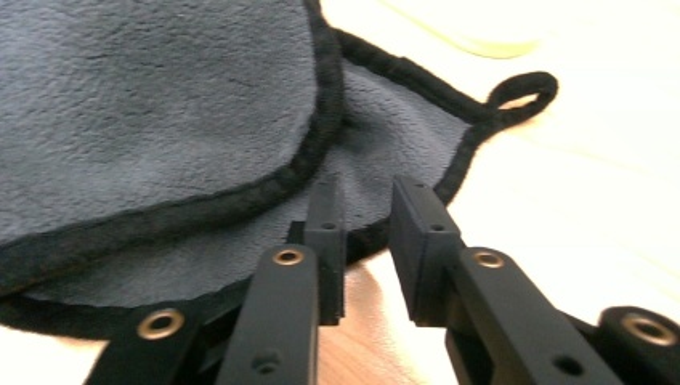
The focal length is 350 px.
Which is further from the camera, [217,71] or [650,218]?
[650,218]

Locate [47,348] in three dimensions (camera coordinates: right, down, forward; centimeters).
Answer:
(-8.6, 4.6, 10.2)

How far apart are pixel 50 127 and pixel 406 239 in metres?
0.121

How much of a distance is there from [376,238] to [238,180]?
0.173 ft

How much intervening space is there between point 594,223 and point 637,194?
0.098ft

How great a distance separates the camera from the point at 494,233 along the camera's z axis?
0.135 meters

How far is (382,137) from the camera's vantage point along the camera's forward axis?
0.133 m

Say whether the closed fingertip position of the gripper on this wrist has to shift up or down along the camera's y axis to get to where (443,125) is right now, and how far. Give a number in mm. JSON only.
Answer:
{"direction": "up", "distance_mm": 35}

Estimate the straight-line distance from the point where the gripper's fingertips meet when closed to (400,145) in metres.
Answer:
0.032

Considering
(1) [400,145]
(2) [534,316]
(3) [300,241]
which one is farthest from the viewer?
(1) [400,145]

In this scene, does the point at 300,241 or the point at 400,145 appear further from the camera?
the point at 400,145

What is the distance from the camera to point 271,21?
0.123 metres

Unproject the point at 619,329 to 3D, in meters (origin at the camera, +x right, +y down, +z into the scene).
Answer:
(0.044, 0.022, 0.055)

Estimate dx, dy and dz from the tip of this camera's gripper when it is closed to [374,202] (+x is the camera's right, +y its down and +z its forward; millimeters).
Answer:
(3, -3, 6)

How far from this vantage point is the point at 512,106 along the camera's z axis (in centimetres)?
16.5

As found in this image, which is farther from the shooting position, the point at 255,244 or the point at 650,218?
the point at 650,218

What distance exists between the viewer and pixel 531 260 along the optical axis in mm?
130

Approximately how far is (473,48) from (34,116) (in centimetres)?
19.3

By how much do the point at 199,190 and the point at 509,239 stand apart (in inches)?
4.57

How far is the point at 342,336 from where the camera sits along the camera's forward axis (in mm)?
113

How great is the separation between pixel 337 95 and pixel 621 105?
15.5 cm

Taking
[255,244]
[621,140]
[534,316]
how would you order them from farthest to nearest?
1. [621,140]
2. [255,244]
3. [534,316]

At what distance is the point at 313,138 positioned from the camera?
122 mm

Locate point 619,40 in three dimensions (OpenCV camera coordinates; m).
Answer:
(0.168, -0.091, 0.208)

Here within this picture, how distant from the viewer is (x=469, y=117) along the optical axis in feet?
0.502

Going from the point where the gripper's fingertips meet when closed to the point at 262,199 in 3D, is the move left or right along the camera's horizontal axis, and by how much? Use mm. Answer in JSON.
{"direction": "left", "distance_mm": 33}

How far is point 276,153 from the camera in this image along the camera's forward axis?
4.85 inches
